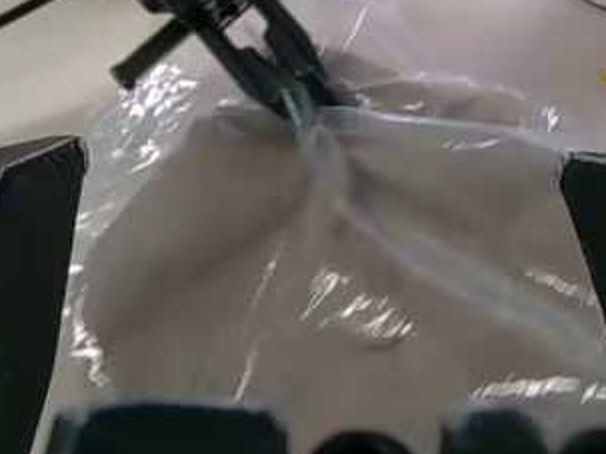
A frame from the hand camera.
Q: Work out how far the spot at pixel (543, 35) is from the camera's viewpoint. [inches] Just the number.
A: 18.5
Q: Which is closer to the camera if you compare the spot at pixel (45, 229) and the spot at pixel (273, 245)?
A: spot at pixel (45, 229)
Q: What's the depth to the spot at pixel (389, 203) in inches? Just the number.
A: 12.8
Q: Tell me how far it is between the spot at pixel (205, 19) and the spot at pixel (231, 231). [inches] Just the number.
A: 3.4
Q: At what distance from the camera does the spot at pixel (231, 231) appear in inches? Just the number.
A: 12.5
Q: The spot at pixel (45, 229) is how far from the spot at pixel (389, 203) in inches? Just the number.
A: 9.8
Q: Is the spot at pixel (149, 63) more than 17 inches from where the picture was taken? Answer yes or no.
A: no
